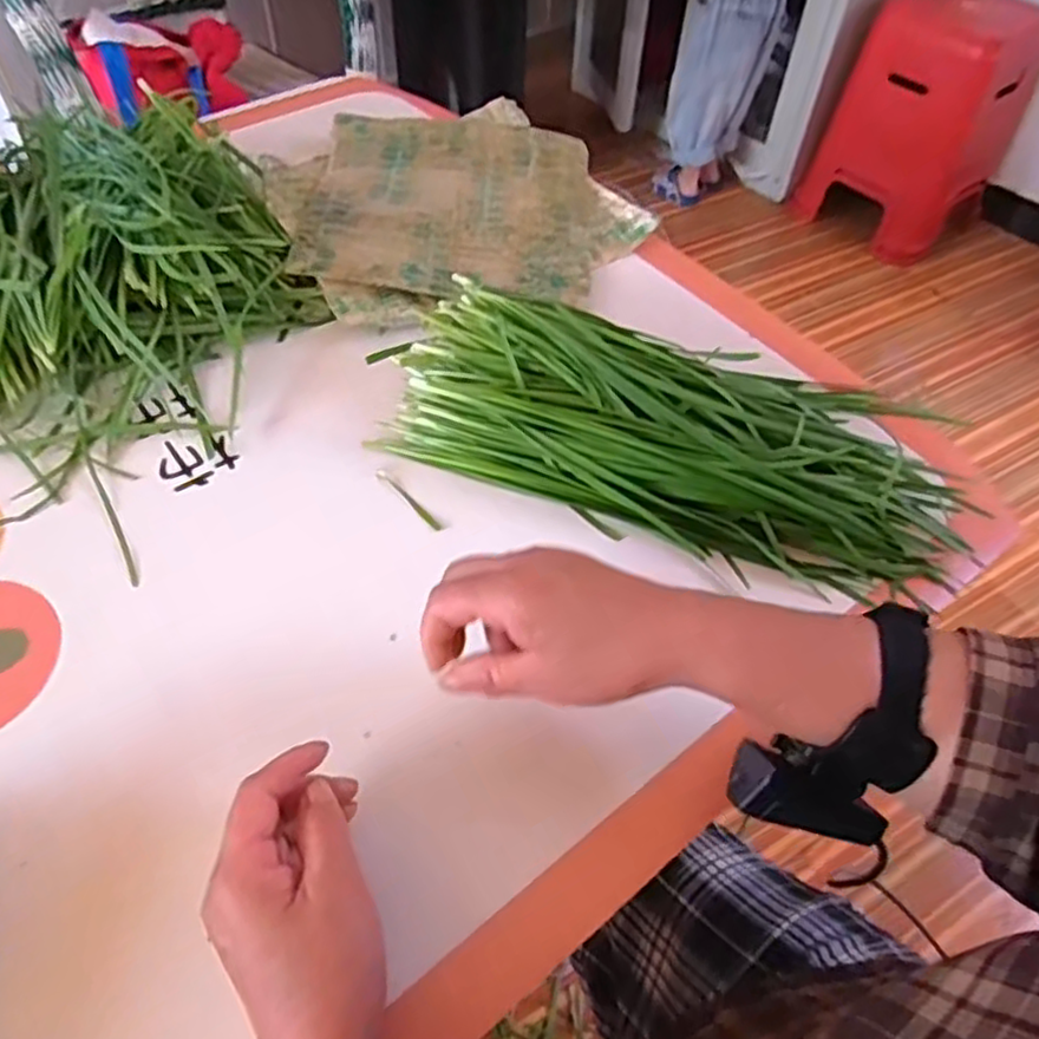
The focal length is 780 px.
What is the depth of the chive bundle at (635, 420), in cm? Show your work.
Opposite edges: (370, 357), (948, 519)
Physical size ~ 37.9 cm
Apparent size = sqrt((948 - 370)**2 + (519 - 357)**2) = 600 px
Distance = focal length * physical size / apparent size = 780 * 37.9 / 600 = 49.3 cm
